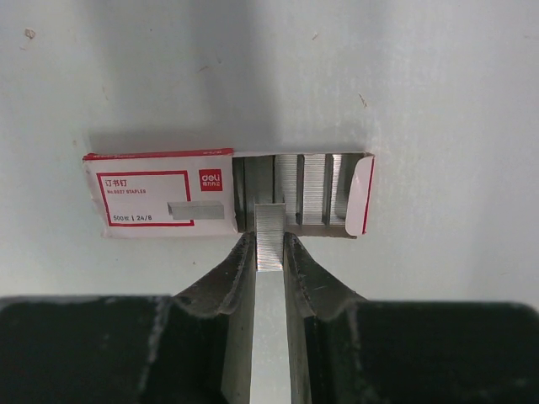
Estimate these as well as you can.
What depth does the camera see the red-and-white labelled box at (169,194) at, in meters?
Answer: The depth is 0.145m.
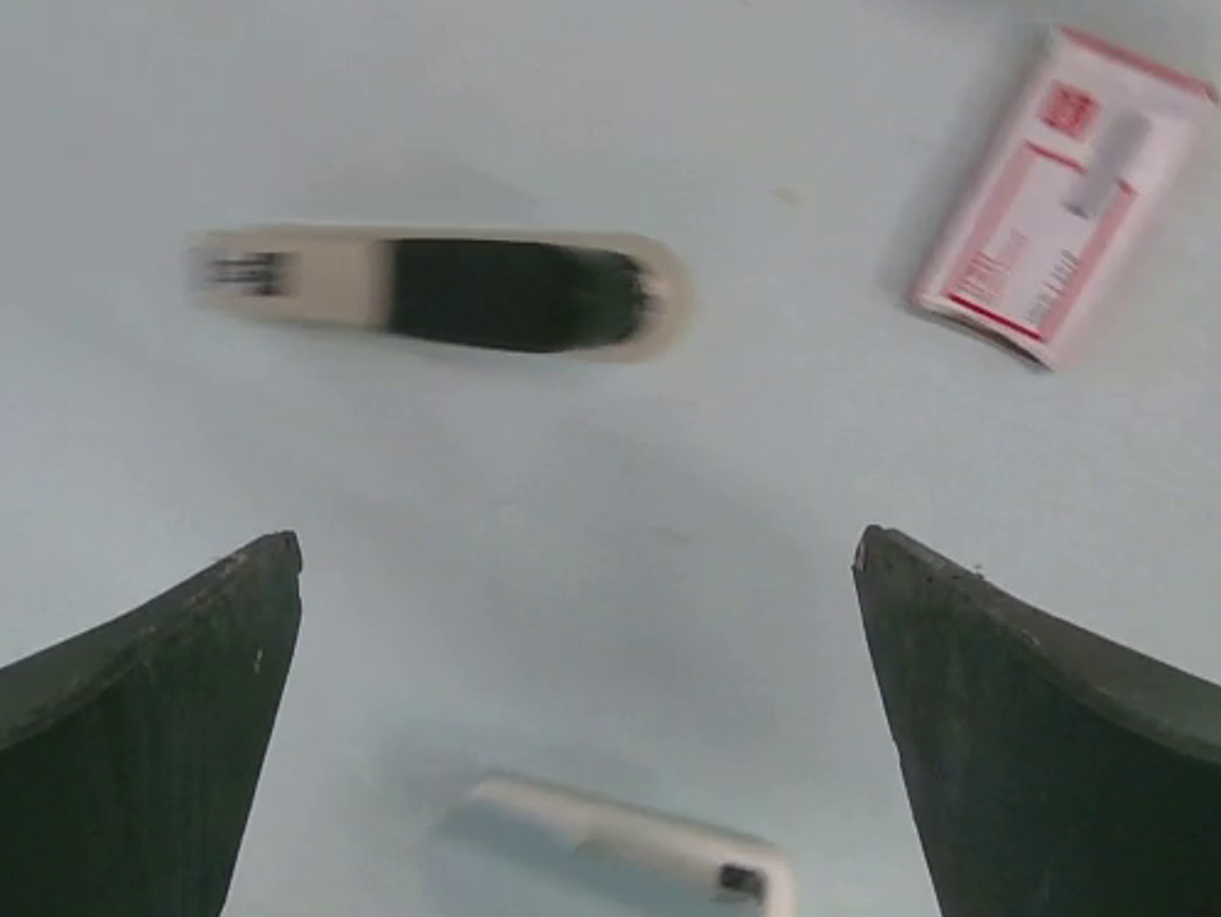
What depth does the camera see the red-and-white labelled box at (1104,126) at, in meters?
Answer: The depth is 0.220m.
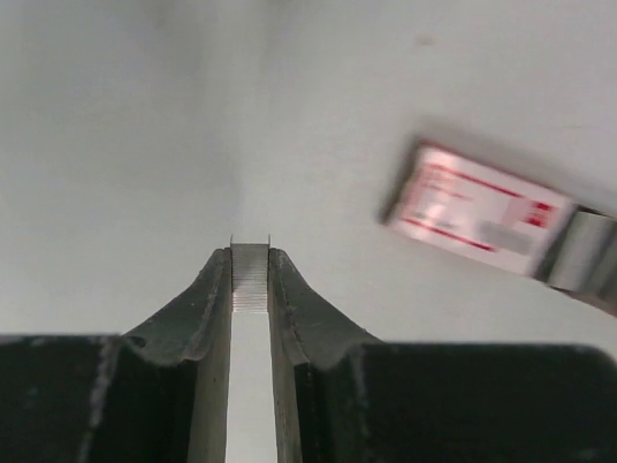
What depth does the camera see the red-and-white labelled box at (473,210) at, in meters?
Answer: The depth is 0.185m.
